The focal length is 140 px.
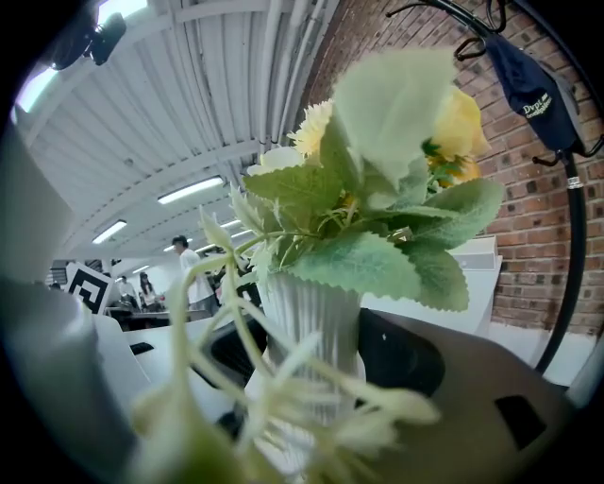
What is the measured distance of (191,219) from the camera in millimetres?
3023

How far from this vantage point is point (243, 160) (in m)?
2.40

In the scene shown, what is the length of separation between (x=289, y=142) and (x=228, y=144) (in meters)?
0.96

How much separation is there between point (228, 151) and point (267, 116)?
3.243 feet

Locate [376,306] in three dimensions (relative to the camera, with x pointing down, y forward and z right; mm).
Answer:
(243, 470, 262)

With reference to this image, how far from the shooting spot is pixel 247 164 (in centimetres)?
257.8

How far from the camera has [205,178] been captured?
2.22 metres

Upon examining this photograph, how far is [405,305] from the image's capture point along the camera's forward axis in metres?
0.39

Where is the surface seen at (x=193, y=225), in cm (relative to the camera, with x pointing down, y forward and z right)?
(-40.3, 309.9, -285.3)

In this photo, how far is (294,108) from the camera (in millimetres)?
1299

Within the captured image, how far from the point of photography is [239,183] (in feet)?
10.61

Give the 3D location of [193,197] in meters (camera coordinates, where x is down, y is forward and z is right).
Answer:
(-0.925, 2.477, -2.338)

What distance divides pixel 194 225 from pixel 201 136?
241.6cm

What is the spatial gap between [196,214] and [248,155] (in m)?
2.03

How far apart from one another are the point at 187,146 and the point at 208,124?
0.47m

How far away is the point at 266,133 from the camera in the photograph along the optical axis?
61.64 inches

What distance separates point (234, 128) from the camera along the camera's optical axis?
158.6 cm
